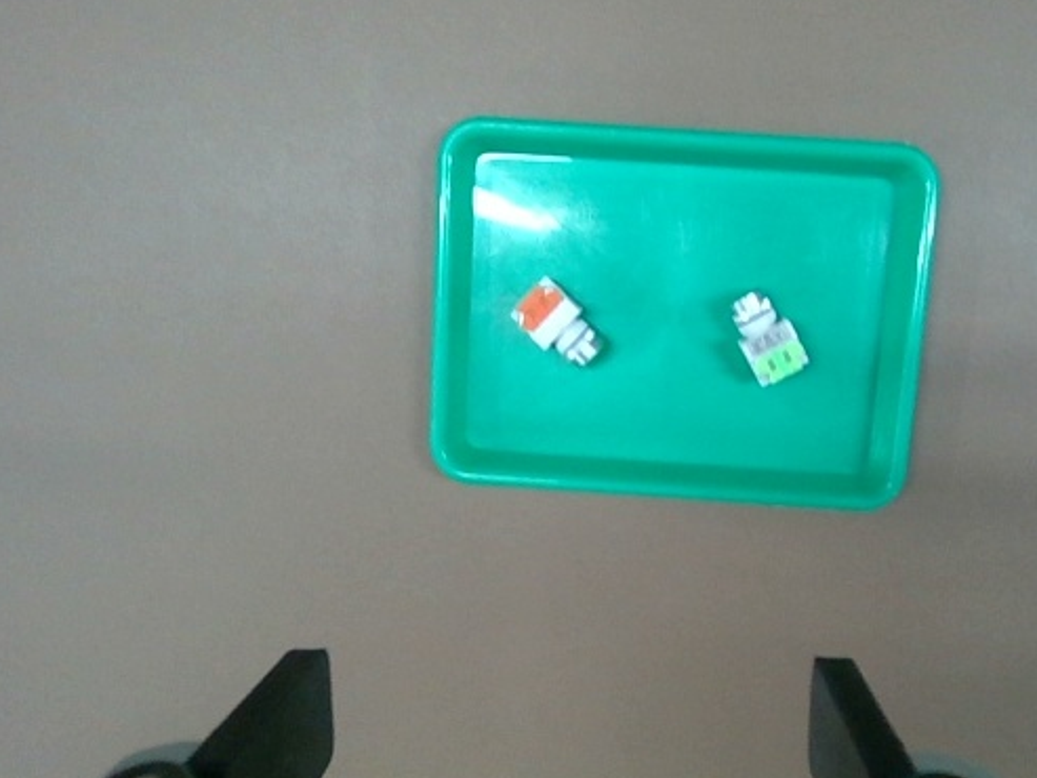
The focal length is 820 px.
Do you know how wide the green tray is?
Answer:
Somewhere near 336 mm.
